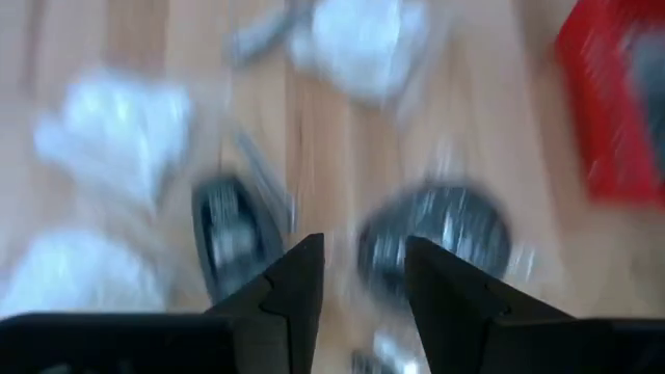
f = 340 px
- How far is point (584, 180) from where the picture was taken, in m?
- Maybe 0.224 metres.
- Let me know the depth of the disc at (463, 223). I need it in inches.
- Looks like 8.2 inches.
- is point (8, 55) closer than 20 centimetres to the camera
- No
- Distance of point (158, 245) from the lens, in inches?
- I'd estimate 8.2 inches.
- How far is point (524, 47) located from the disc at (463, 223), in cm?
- That's roughly 14.4 centimetres.
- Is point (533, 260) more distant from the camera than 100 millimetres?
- Yes
